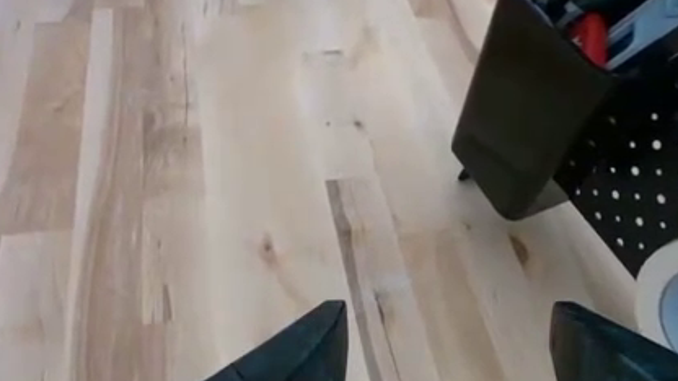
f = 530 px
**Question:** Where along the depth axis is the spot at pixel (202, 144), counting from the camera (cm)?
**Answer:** 44

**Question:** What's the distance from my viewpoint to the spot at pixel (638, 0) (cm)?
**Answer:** 28

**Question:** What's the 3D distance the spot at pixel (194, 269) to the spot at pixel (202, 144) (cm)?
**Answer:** 11

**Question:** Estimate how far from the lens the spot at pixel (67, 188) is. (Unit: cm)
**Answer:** 41

